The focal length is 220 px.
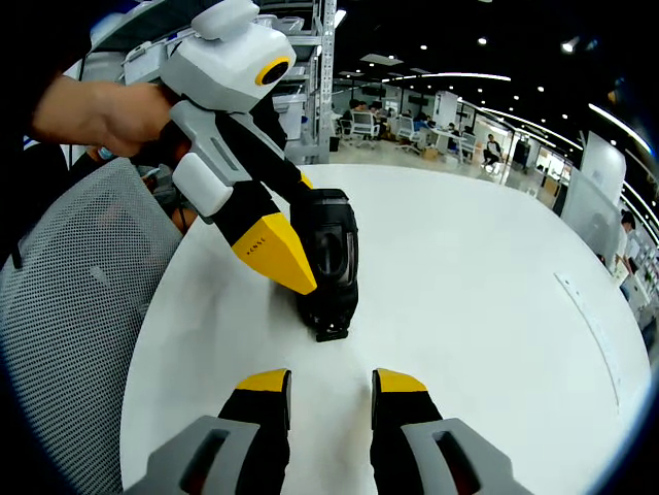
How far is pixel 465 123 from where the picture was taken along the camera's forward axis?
13.291ft

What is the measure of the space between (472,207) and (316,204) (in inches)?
14.90

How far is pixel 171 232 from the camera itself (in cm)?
24.9

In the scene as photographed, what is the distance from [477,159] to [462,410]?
18.975ft

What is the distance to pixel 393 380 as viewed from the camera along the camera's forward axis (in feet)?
0.298

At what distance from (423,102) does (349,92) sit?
202.5cm

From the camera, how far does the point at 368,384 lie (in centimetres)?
13.3

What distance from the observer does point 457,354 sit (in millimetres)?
146

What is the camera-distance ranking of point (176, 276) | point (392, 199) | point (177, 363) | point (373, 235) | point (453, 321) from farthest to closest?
point (392, 199)
point (373, 235)
point (176, 276)
point (453, 321)
point (177, 363)

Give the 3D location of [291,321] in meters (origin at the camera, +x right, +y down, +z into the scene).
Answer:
(-0.034, 0.048, 0.172)

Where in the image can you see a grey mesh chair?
(71, 309)

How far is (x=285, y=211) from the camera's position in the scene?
0.323m

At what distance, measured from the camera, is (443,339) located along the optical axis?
0.517 feet

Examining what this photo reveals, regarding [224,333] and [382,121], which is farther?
[382,121]

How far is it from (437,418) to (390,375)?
0.037 meters

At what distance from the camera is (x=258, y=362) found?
0.463ft

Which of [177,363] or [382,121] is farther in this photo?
[382,121]

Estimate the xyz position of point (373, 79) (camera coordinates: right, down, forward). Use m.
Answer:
(1.018, -4.740, 4.125)
